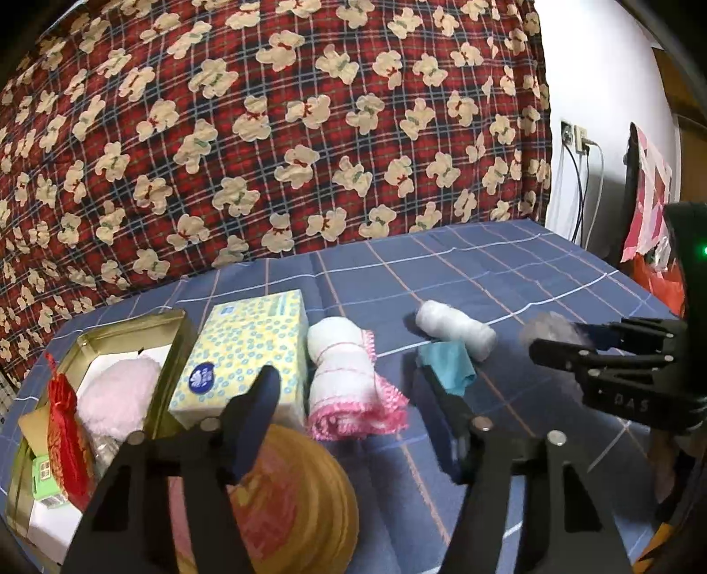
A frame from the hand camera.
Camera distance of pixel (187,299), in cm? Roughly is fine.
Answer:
~37 cm
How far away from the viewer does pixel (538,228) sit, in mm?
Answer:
~490 mm
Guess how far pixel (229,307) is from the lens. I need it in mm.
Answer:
~232 mm
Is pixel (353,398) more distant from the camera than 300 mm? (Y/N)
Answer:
N
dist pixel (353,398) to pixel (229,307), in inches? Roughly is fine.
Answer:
~6 in
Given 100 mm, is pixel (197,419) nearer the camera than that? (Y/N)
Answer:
N
